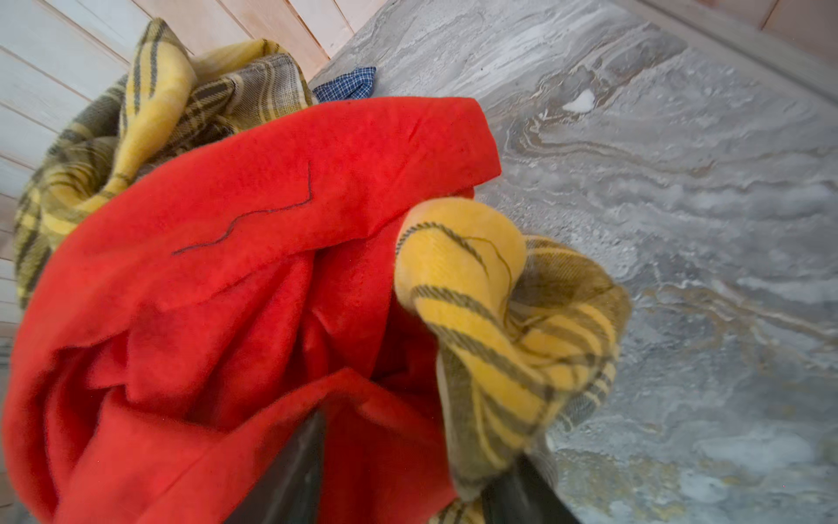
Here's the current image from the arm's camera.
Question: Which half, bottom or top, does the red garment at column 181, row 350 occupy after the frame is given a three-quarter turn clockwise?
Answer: bottom

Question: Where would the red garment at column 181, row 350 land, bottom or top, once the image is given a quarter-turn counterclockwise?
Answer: bottom

